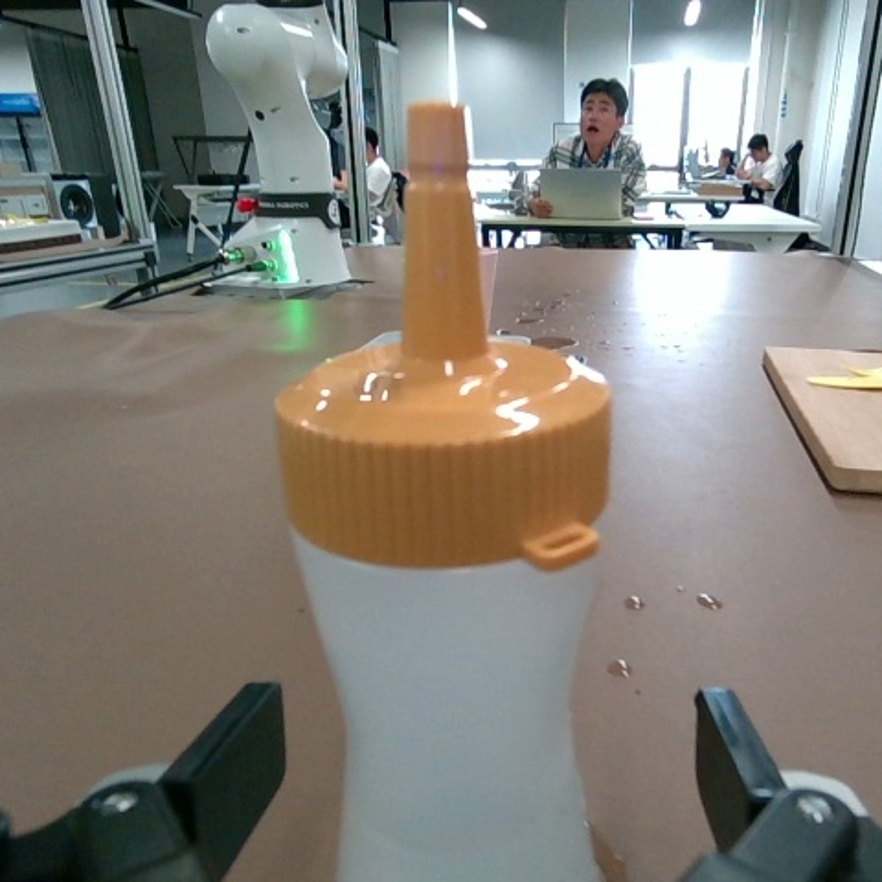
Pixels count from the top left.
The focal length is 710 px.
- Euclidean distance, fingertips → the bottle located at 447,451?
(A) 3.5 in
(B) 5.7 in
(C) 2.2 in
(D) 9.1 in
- A
